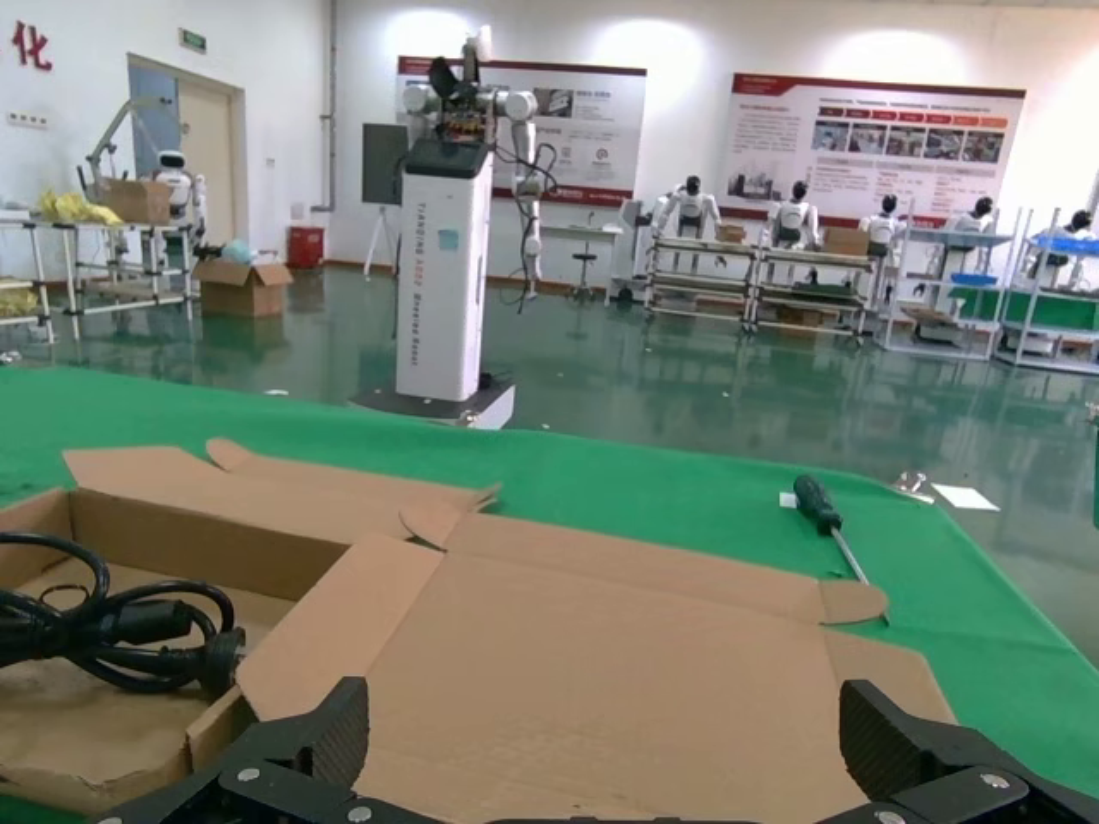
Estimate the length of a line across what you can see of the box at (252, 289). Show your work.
True size ≈ 59.4 cm
Edges: (204, 286), (284, 291)
Apparent size = √((284 − 204)² + (291 − 286)²) = 80 px
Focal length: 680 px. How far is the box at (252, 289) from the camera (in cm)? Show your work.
Depth = focal length × true size ÷ apparent size = 680 × 59.4 ÷ 80 = 504.9 cm
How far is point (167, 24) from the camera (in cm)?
523.3
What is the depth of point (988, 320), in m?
5.41
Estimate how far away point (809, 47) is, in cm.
584.5
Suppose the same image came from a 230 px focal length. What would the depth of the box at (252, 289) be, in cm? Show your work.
Depth = focal length × true size ÷ apparent size = 230 × 59.4 ÷ 80 = 170.8 cm
